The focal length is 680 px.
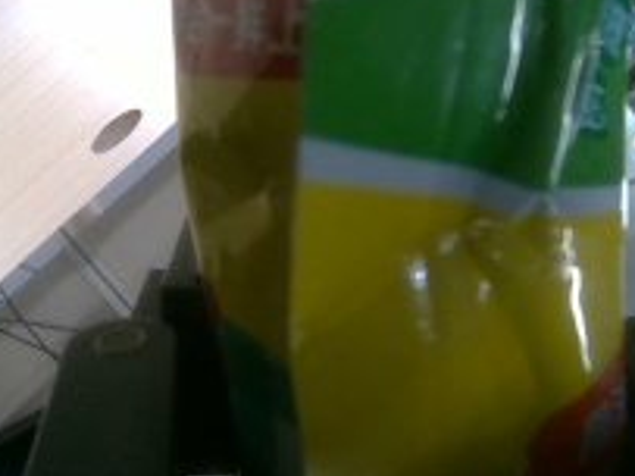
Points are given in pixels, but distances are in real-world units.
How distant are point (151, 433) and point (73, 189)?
2.169 ft

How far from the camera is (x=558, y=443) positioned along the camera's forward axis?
64 mm

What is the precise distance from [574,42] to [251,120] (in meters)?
0.028

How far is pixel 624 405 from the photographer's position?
0.067m

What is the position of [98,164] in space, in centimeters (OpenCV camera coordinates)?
(-21.7, -7.3, 66.0)

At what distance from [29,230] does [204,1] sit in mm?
692

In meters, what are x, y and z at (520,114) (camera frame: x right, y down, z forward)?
(0.017, -0.010, 0.057)

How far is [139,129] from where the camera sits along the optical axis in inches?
25.91

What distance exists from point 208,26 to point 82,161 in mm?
606

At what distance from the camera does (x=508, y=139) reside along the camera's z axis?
5.7 cm

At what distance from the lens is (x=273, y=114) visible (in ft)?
0.184

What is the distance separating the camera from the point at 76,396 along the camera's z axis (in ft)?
0.217

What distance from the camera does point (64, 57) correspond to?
43.1cm

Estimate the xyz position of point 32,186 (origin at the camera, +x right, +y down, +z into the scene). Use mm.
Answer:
(-252, -46, 590)

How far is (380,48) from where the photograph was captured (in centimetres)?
5.3

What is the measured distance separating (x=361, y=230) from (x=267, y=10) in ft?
0.064

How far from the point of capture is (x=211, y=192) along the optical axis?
0.211ft

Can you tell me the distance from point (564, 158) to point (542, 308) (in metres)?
0.013
